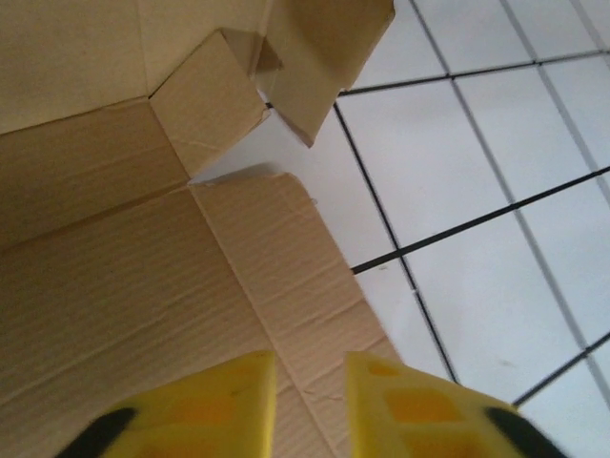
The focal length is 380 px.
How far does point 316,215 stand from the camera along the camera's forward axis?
0.647 ft

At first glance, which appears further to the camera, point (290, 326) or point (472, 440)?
point (290, 326)

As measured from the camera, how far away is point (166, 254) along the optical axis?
6.53 inches

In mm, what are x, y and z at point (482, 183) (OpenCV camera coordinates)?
(117, -31, 245)

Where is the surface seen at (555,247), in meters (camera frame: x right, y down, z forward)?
(0.169, 0.011, 0.251)

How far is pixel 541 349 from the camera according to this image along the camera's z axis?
0.221 metres

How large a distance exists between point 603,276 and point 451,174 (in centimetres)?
13.5

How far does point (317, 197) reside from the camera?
0.200m

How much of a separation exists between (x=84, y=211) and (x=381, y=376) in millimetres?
143

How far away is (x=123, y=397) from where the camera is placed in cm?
14.5

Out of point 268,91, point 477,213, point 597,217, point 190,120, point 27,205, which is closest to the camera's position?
point 27,205

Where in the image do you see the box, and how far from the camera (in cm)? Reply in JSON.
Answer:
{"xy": [143, 286], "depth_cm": 15.9}

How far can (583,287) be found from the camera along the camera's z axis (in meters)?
0.249

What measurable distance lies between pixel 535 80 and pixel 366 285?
234 millimetres

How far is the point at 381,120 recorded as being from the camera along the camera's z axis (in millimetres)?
230

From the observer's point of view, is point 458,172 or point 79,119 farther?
point 458,172

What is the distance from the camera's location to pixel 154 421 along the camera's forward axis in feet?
0.201
